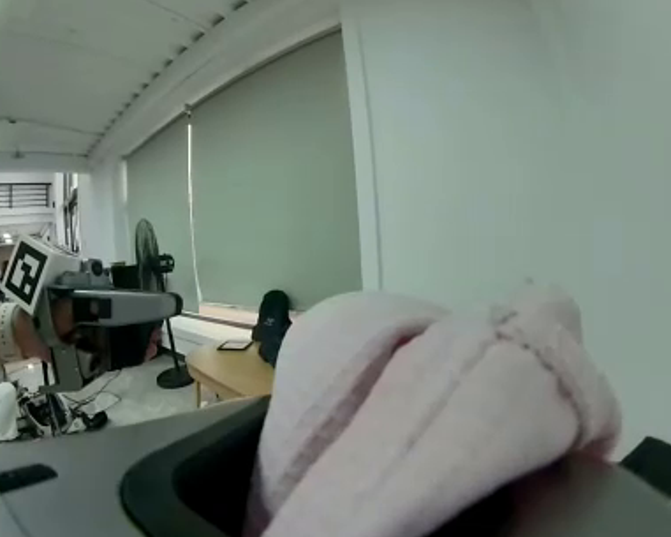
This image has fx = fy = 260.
In camera coordinates, pixel 229,238 has a depth of 2.02 metres.
Pixel 140,110 has a depth from the camera of 2.07 metres.
Looking at pixel 511,252 and pixel 324,257, the one further back is pixel 324,257.
Pixel 486,85 has a depth from the camera of 0.95 metres.
The camera is separated from pixel 428,257 by 1.19 metres.
Along the camera's viewing axis, pixel 184,81 is 1.79 metres out.
